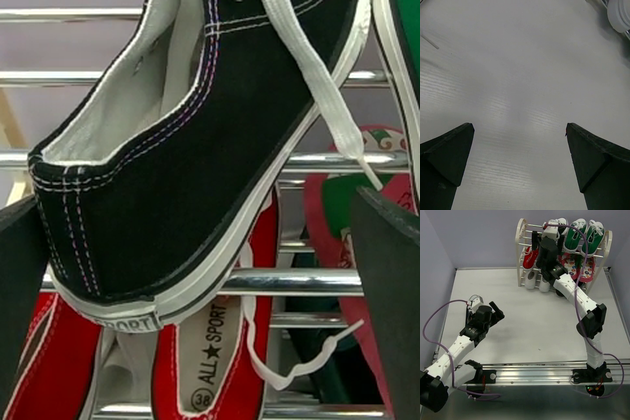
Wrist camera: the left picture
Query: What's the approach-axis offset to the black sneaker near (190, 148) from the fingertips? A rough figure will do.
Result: 0.01 metres from the fingertips.
